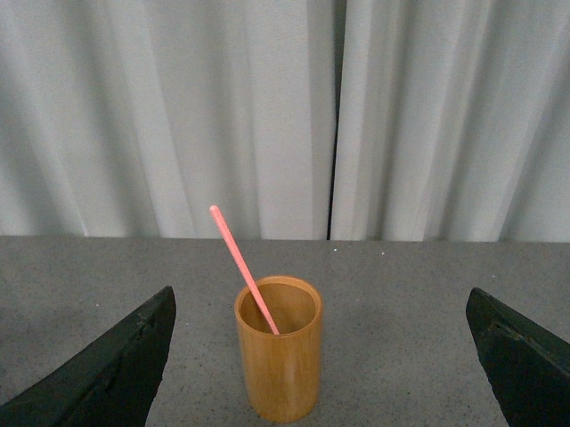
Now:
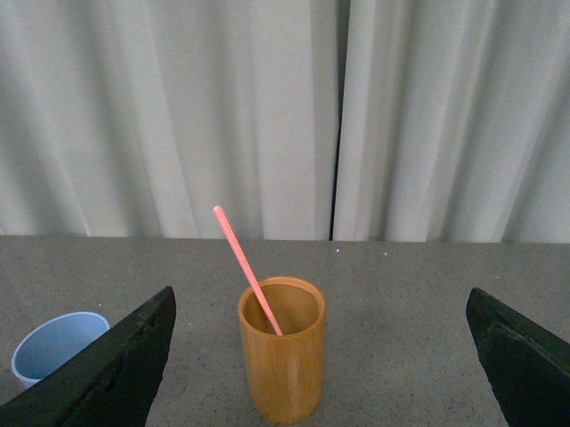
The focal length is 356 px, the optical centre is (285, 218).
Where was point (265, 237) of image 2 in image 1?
[263, 237]
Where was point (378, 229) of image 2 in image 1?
[376, 229]
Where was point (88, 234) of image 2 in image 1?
[86, 234]
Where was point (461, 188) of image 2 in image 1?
[458, 187]
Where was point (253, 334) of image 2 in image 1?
[249, 333]
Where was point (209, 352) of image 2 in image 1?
[207, 352]
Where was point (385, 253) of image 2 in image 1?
[382, 253]
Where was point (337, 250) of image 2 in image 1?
[335, 249]
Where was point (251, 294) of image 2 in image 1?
[248, 293]
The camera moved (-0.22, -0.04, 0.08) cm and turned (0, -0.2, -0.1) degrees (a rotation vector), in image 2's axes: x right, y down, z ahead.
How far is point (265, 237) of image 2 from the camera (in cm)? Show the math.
In image 1: (263, 237)
Lens distortion: small
Without the rotation = (263, 237) rotated by (0, 0.2, 0.1) degrees = (264, 237)
Parallax in x = 264 - 265 = -1 px, too small to triangulate
Depth: about 66.2 cm
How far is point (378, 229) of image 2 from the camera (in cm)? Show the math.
In image 1: (376, 229)
Lens distortion: small
Without the rotation = (376, 229) rotated by (0, 0.2, 0.1) degrees = (377, 229)
Parallax in x = 377 - 378 = -1 px, too small to triangulate
Depth: about 66.5 cm
